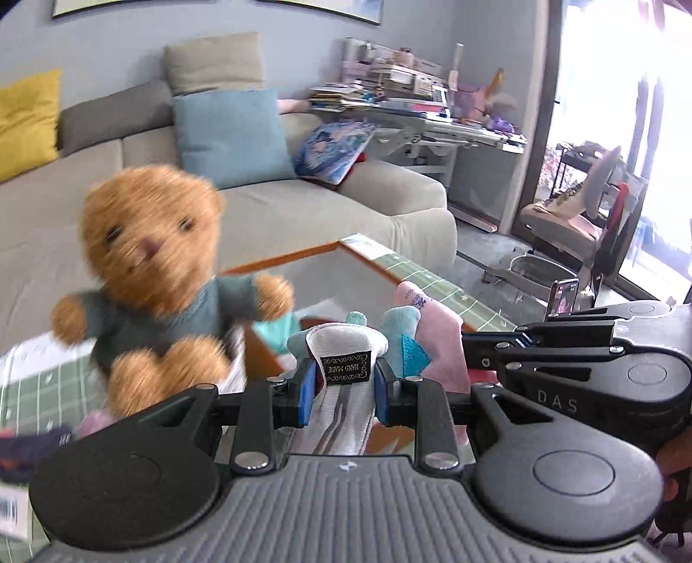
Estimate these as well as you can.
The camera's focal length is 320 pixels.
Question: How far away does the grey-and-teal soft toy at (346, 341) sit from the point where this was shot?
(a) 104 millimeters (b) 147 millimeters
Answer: (b) 147 millimeters

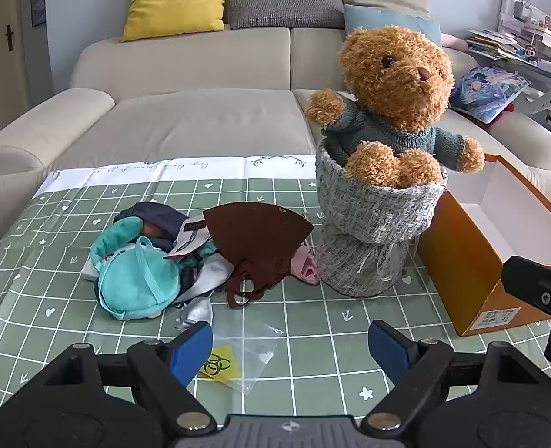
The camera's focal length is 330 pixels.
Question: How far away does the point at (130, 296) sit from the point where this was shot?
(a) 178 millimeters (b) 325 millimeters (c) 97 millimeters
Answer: (b) 325 millimeters

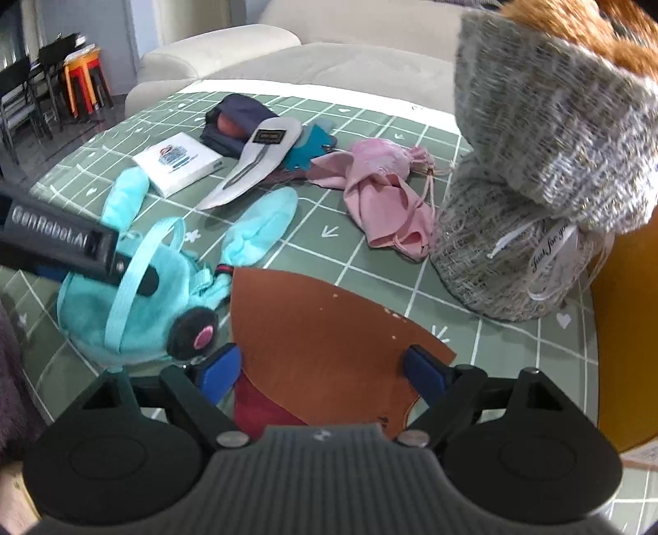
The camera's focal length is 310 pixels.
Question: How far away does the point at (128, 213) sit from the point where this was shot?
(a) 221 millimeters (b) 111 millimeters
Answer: (a) 221 millimeters

